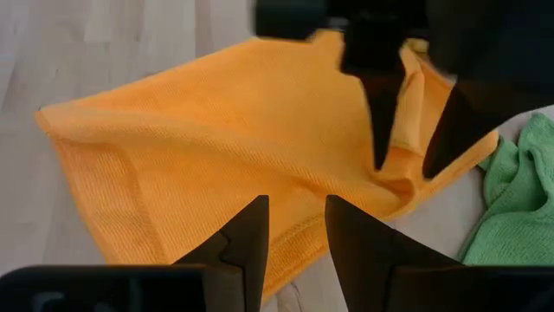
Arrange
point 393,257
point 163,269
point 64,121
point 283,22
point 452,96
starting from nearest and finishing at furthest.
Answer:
point 163,269
point 393,257
point 283,22
point 452,96
point 64,121

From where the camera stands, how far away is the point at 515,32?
0.071 metres

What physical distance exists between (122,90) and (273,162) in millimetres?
126

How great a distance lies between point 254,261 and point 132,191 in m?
0.151

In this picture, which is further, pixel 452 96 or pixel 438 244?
pixel 438 244

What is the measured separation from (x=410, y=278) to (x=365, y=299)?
24 mm

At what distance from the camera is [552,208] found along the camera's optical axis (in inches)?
7.28

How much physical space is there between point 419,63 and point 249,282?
258 mm

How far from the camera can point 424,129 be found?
9.15 inches

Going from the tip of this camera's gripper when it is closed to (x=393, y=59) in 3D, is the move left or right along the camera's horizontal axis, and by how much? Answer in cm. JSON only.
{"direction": "right", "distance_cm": 4.4}

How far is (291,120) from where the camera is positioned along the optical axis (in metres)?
0.226

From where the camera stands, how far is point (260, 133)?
0.218 m

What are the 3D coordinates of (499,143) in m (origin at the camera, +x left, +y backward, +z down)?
(-0.190, -0.236, -0.012)

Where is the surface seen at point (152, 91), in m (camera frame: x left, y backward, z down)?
(0.094, -0.217, -0.051)

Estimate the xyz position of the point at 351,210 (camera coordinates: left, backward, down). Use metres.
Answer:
(-0.025, -0.091, 0.017)

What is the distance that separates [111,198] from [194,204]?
5.5 cm

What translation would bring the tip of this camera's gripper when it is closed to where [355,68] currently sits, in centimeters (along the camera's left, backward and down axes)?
(-2.7, -2.3, -6.0)

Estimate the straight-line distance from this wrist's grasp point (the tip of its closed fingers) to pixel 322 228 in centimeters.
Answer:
8.6

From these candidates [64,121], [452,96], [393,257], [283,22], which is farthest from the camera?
[64,121]

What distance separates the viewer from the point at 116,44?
23.6 cm

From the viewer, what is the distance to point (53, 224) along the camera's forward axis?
0.176m

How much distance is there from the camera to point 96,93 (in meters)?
0.216

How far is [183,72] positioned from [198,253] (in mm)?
195

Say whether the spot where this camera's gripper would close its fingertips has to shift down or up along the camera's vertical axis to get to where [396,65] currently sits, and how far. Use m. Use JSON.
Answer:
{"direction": "up", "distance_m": 0.060}

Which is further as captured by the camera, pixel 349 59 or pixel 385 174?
pixel 385 174

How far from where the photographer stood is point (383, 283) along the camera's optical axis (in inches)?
2.51
